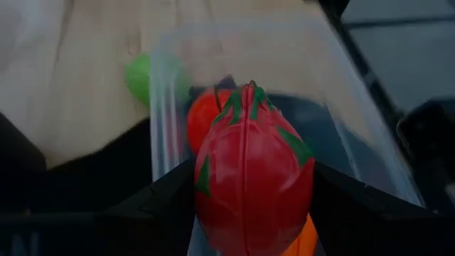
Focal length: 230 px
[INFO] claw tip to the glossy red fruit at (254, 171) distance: 3.9 centimeters.
